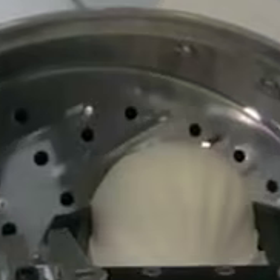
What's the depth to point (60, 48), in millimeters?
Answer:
About 235 mm
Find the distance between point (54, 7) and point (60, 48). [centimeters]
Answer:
About 18.8 cm
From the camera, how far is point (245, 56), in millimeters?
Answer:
About 246 mm
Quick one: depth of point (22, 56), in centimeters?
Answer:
About 23.1 cm
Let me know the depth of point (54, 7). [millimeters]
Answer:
About 408 mm
